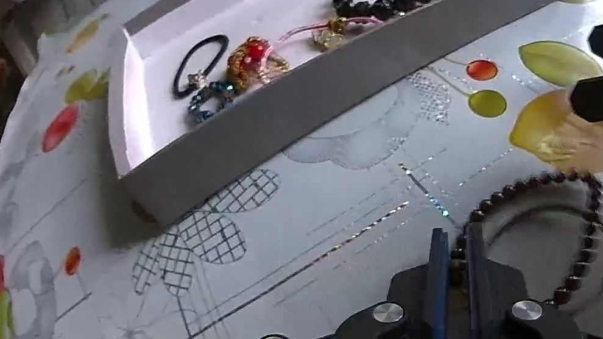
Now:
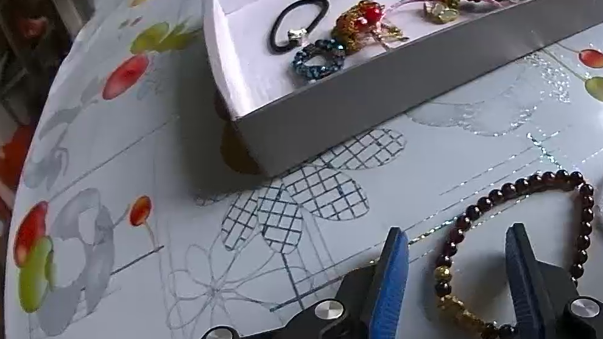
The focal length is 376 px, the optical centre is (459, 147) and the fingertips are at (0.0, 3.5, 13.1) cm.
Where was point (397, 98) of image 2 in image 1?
[273, 136]
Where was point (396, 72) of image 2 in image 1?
[271, 109]
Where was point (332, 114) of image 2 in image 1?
[213, 159]
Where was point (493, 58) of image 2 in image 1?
[370, 83]
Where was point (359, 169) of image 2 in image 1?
[239, 212]
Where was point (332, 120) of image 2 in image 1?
[213, 165]
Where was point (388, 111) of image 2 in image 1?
[267, 150]
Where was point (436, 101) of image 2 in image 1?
[312, 136]
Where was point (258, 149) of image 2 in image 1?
[147, 201]
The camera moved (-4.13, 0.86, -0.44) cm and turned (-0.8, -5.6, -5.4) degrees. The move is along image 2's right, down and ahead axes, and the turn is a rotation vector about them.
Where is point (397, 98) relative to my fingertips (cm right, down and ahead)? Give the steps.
In image 1: (273, 136)
Lens distortion: too large to triangulate
Depth by eye ≈ 16.2 cm
Right of the camera = (x - centre x) × depth / focal length = (397 - 459) × 16.2 / 376 = -2.7 cm
Down from the camera = (y - centre y) × depth / focal length = (98 - 147) × 16.2 / 376 = -2.1 cm
Offset = (right, down, depth) - fingertips = (-2.7, -2.1, 16.2) - (0.0, 3.5, 13.1) = (-2.7, -5.6, 3.1) cm
Is that point where the fingertips would close? no
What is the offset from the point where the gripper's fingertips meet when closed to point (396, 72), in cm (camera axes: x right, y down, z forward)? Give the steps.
In image 1: (271, 109)
Lens distortion: too large to triangulate
Depth by eye ≈ 15.0 cm
Right of the camera = (x - centre x) × depth / focal length = (396 - 459) × 15.0 / 376 = -2.5 cm
Down from the camera = (y - centre y) × depth / focal length = (72 - 147) × 15.0 / 376 = -3.0 cm
Offset = (right, down, depth) - fingertips = (-2.5, -3.0, 15.0) - (0.0, 3.5, 13.1) = (-2.5, -6.5, 1.9) cm
Is that point where the fingertips would close? no
